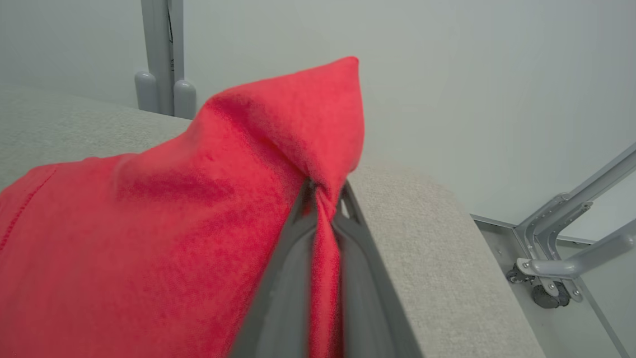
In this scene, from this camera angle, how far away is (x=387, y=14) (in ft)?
1.392

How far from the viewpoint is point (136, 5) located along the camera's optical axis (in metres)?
0.418

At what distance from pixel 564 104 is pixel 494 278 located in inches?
20.15

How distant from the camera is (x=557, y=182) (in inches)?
27.09

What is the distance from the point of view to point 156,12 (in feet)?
1.406

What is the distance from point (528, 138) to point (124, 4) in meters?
0.825

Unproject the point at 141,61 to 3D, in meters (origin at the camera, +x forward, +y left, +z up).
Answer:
(0.483, 0.317, 0.211)

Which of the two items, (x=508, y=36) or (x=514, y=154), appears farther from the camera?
(x=514, y=154)

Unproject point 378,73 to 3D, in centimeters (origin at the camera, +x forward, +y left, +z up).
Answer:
(49.6, -11.3, 19.8)

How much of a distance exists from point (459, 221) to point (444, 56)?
331mm

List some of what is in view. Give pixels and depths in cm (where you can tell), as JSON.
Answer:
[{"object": "folded red garment", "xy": [140, 238]}, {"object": "grey bench", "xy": [431, 260], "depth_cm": 23.6}]

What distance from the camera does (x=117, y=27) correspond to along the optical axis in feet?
1.440

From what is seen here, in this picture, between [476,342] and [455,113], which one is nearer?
[476,342]

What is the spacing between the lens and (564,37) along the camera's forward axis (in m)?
0.436

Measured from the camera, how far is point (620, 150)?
59.8cm

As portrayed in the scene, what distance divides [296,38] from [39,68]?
479 millimetres

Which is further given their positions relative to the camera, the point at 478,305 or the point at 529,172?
the point at 529,172

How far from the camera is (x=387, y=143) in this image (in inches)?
24.23
